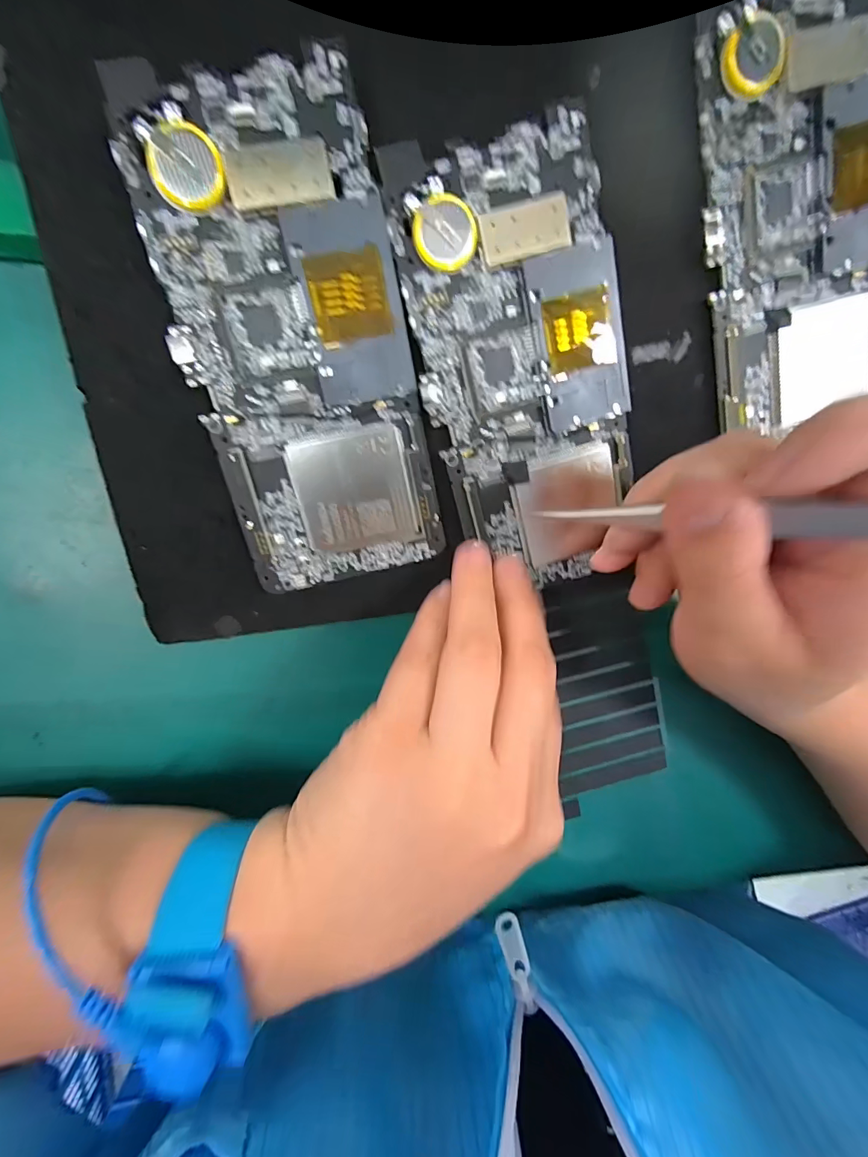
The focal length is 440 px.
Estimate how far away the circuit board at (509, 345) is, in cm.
16.2
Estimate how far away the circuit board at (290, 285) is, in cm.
14.6
